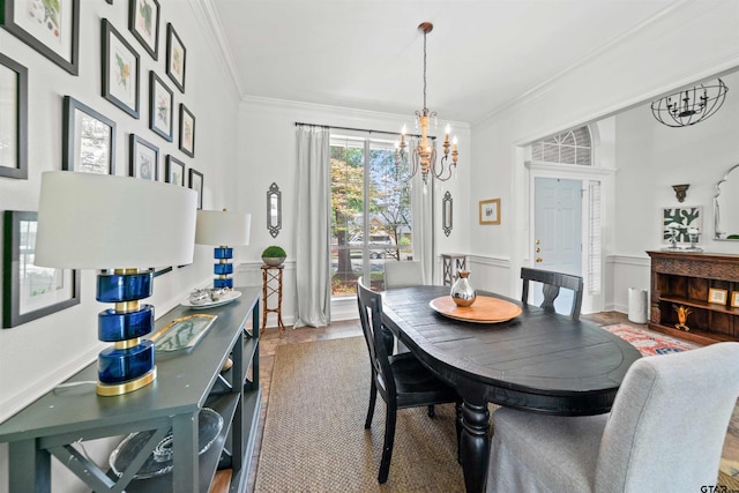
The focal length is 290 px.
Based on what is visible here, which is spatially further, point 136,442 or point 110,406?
point 136,442

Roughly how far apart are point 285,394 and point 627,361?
6.92ft

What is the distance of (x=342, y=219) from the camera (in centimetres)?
403

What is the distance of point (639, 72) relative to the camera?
2332mm

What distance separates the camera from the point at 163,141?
5.19 ft

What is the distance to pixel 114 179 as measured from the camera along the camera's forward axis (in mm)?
639

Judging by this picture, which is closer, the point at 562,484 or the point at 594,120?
the point at 562,484

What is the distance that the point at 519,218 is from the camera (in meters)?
3.70

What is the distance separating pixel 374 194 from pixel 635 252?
151 inches

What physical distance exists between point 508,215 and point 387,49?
2424mm

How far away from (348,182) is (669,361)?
3636 millimetres

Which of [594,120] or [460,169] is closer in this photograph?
[594,120]

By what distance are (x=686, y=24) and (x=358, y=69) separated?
251 cm

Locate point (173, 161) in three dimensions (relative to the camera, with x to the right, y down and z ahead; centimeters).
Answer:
(-113, -49, 169)

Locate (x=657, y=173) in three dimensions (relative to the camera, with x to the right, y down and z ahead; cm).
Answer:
(389, -98, 395)

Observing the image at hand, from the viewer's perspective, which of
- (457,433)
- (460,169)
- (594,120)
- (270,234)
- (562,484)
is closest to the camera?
(562,484)

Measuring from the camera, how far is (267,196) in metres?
3.73

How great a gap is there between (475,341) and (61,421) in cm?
144

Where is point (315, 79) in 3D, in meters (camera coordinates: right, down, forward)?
(-0.58, -1.80, 3.15)

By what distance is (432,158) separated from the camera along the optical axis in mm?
2658

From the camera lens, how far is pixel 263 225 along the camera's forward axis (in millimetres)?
3734

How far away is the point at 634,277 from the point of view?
13.7ft

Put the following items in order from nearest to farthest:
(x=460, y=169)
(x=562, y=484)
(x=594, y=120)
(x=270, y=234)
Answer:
(x=562, y=484)
(x=594, y=120)
(x=270, y=234)
(x=460, y=169)
